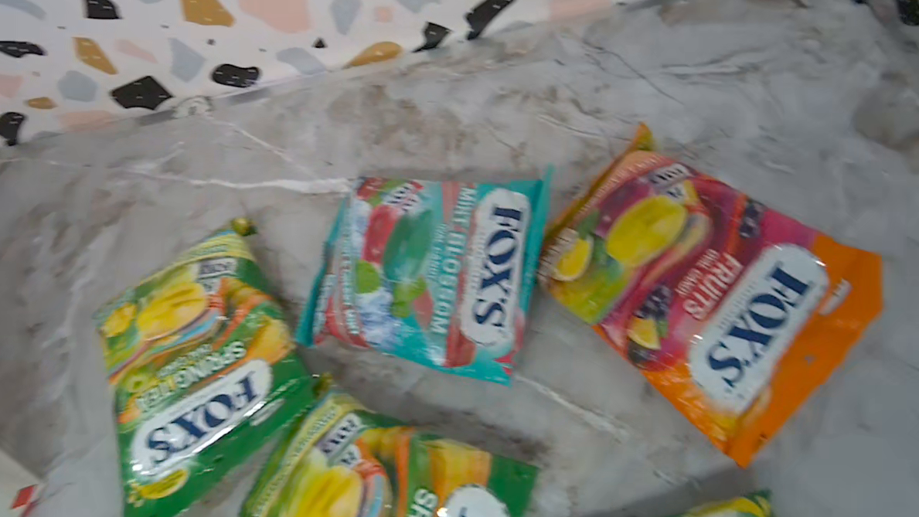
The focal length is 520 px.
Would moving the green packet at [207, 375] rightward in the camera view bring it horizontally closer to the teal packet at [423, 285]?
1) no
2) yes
2
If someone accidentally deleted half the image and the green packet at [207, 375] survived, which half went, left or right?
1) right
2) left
1
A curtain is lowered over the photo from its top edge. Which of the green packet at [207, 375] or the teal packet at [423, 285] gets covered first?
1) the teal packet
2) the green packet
1
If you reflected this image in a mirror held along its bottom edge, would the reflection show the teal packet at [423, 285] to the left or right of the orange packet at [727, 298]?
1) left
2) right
1
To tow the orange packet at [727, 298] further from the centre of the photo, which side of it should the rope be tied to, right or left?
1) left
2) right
2
